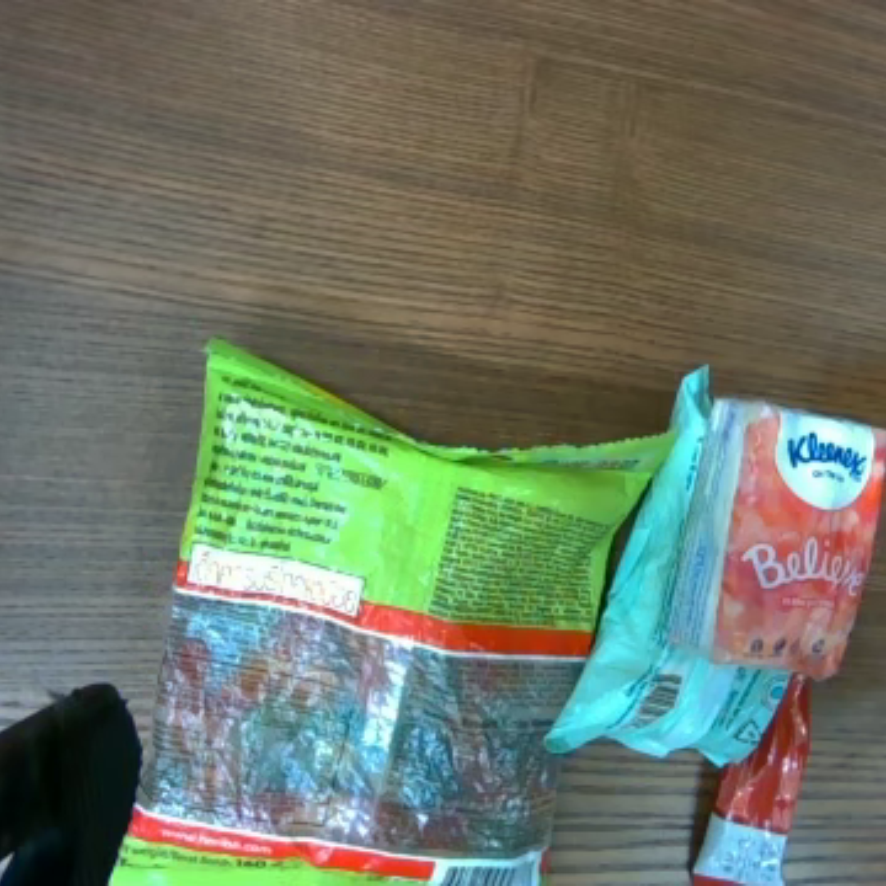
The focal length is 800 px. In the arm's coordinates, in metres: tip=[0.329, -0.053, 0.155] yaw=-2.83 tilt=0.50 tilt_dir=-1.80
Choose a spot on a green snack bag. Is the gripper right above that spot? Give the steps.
Green snack bag: at (385, 599)
Where the gripper would land: (406, 544)
Offset right in the image ≈ -0.006 m
Offset up in the image ≈ -0.016 m
Image right, in the arm's axes = (cos(yaw), sin(yaw)) = (cos(-2.83), sin(-2.83)) = (-0.952, -0.307)
Image up, in the arm's axes = (-sin(yaw), cos(yaw)) = (0.307, -0.952)
Move = offset right * image right + offset up * image up = -0.006 * (-0.952, -0.307) + (-0.016) * (0.307, -0.952) = (0.001, 0.017) m
New position = tip + move = (0.329, -0.053) + (0.001, 0.017) = (0.330, -0.036) m
Length of the move = sqrt(0.001^2 + 0.017^2) = 0.017 m
Lined up (within 0.02 m)? 0.017 < 0.02, so yes
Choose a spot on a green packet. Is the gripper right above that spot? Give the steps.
Green packet: at (660, 700)
Where the gripper would land: (406, 544)
Offset right in the image ≈ 0.077 m
Offset up in the image ≈ -0.050 m
Image right, in the arm's axes = (cos(yaw), sin(yaw)) = (cos(-2.83), sin(-2.83)) = (-0.952, -0.307)
Image up, in the arm's axes = (-sin(yaw), cos(yaw)) = (0.307, -0.952)
Move = offset right * image right + offset up * image up = 0.077 * (-0.952, -0.307) + (-0.050) * (0.307, -0.952) = (-0.089, 0.024) m
New position = tip + move = (0.329, -0.053) + (-0.089, 0.024) = (0.240, -0.029) m
Length of the move = sqrt((-0.089)^2 + 0.024^2) = 0.092 m
Lined up (within 0.02 m)? 0.092 >= 0.02, so no
